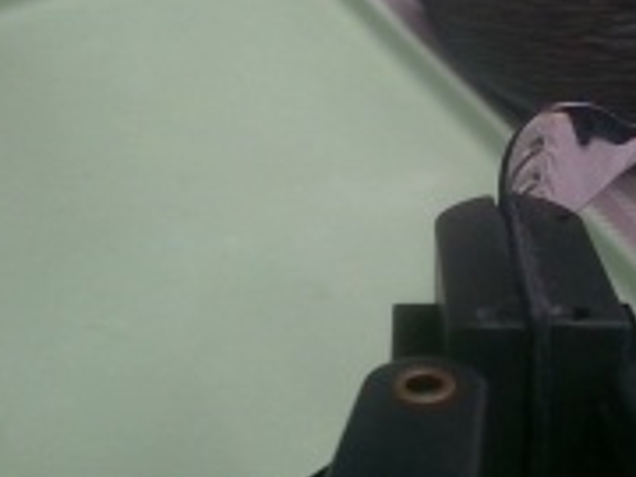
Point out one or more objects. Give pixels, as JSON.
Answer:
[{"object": "metal spoon", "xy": [570, 157]}]

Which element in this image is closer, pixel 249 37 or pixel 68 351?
pixel 68 351

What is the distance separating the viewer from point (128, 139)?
30.9 cm

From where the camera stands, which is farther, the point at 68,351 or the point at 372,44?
the point at 372,44

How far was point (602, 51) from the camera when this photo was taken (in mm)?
313

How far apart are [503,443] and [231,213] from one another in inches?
8.27

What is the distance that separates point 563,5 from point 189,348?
0.726ft

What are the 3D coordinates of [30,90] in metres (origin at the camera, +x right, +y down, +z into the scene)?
(-0.115, -0.060, 0.330)

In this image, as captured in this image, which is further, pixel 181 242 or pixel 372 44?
pixel 372 44

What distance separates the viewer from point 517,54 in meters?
0.313

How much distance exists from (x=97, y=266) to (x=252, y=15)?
141 millimetres

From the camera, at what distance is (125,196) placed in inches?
11.48

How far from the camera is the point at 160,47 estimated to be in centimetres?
34.0

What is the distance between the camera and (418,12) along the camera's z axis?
0.349 meters

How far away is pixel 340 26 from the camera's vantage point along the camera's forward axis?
1.116 ft

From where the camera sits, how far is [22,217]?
29.0 cm

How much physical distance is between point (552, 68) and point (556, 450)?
0.257 metres

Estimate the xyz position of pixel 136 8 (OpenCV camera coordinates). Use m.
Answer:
(-0.080, -0.104, 0.358)
